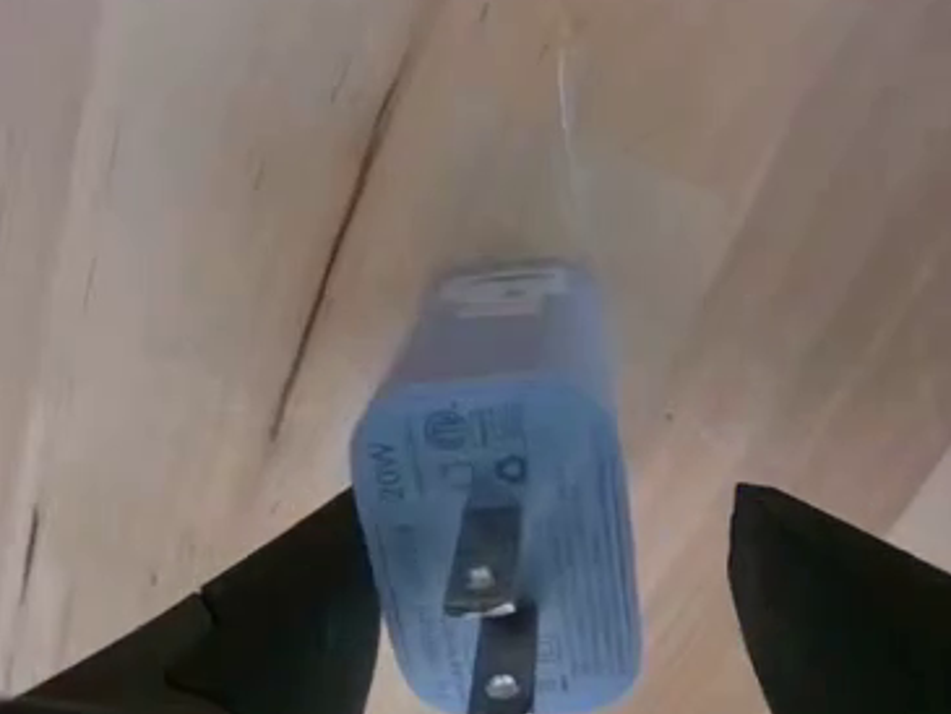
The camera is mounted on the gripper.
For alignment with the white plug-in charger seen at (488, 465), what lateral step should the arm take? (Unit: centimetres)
Close to 1.1 centimetres left.
